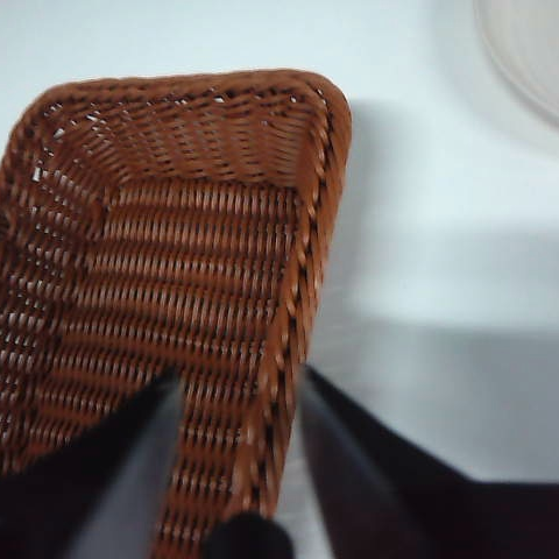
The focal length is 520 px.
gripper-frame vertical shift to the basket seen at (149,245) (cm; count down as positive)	2.2
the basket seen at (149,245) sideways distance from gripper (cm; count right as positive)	-5.3
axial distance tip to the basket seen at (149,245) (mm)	183
